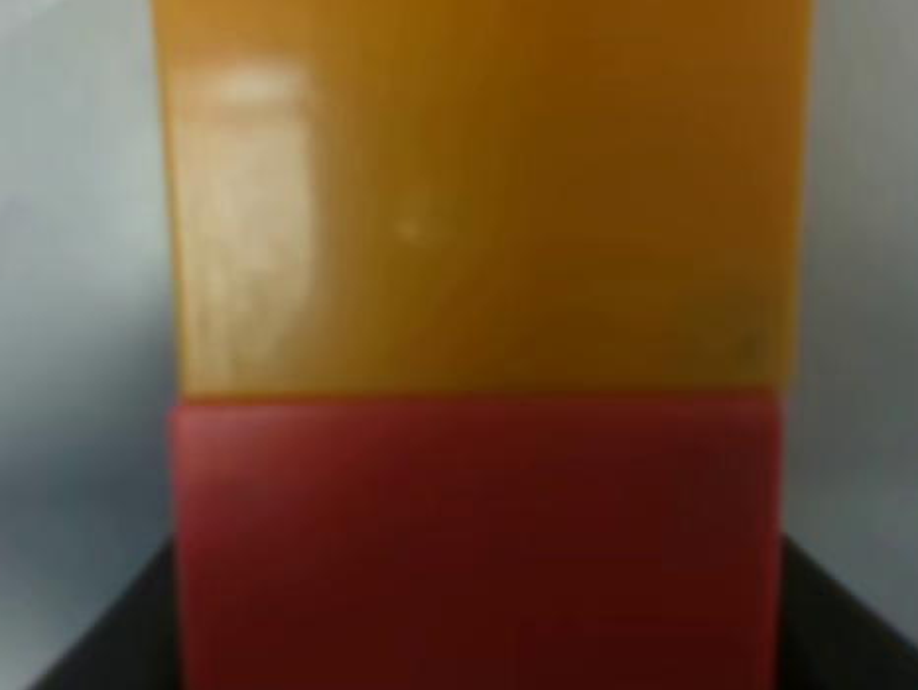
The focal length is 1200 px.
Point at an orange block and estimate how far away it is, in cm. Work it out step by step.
Location: (479, 91)
Edge pixels: (166, 85), (802, 85)
Size in pixels = 802 − 166 = 636 px
True size ≈ 4.1 cm
Depth = focal length × true size ÷ size in pixels = 1200 × 4.1 ÷ 636 = 7.7 cm
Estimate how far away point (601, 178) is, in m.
0.08
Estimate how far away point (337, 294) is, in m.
0.08
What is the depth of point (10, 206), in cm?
11.0
